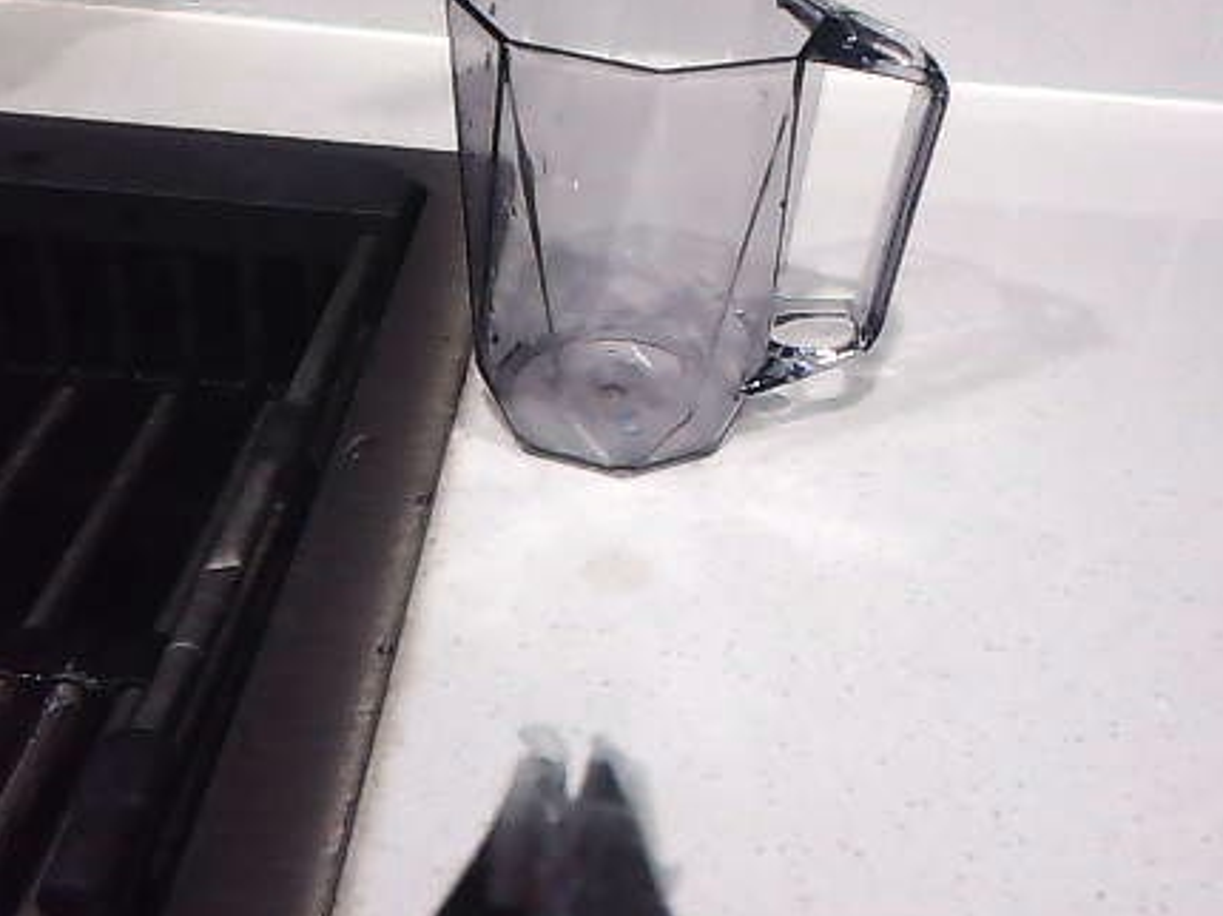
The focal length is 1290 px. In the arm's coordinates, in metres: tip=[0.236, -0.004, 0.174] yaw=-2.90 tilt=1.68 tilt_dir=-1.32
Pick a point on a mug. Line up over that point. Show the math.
Mug: pixel (652, 203)
Spot straight below the gripper: below the image
Gap right in the image ≈ -0.002 m
Gap up in the image ≈ 0.177 m
Image right, in the arm's axes = (cos(yaw), sin(yaw)) = (cos(-2.90), sin(-2.90)) = (-0.971, -0.239)
Image up, in the arm's axes = (-sin(yaw), cos(yaw)) = (0.239, -0.971)
Move = gap right × image right + gap up × image up = -0.002 × (-0.971, -0.239) + 0.177 × (0.239, -0.971) = (0.044, -0.171) m
Goal = tip + move = (0.236, -0.004) + (0.044, -0.171) = (0.280, -0.175) m
Length of the move = √(0.044² + (-0.171)²) = 0.177 m
Lined up to begin with (within 0.02 m)? 0.177 ≥ 0.02, so no
